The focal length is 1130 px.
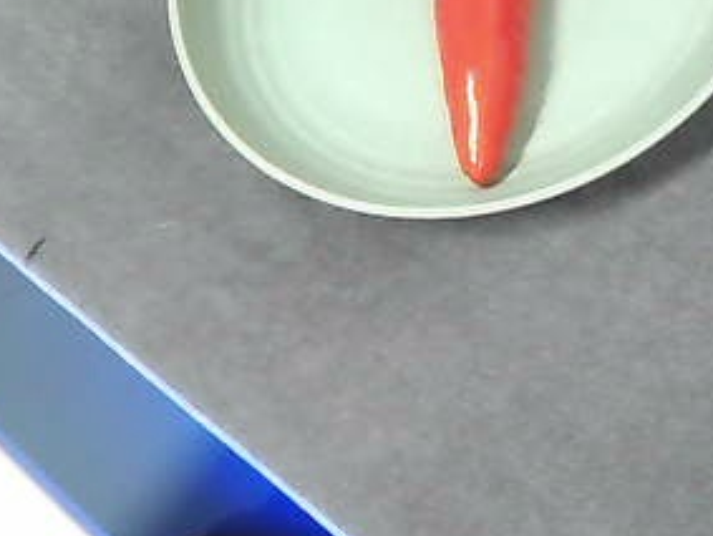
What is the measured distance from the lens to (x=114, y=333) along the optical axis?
0.38m

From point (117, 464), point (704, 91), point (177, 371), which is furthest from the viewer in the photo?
point (117, 464)

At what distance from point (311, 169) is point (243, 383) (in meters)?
0.07

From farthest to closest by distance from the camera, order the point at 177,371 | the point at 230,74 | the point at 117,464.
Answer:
the point at 117,464 > the point at 230,74 > the point at 177,371

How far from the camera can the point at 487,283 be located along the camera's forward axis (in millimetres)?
356

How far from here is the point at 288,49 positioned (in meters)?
0.40

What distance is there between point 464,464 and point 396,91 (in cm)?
12.9

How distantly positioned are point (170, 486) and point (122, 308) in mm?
830

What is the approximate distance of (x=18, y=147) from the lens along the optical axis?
41.8 centimetres

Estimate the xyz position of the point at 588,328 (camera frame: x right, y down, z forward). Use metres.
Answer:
(0.069, 0.018, 0.343)

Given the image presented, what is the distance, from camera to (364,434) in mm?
347

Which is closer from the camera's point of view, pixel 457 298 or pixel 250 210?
pixel 457 298

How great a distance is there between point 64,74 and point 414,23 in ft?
0.43

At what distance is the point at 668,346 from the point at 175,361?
155mm

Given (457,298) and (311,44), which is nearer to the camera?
(457,298)

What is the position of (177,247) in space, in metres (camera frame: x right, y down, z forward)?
(-0.061, -0.007, 0.387)

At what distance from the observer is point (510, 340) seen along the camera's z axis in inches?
13.68

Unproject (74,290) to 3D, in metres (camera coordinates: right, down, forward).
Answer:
(-0.098, 0.008, 0.390)

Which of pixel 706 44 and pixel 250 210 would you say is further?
pixel 250 210

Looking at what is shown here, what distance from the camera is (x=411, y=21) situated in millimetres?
396

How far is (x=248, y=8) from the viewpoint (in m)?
0.41

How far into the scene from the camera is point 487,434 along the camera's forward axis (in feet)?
1.11

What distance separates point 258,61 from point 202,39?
0.02m
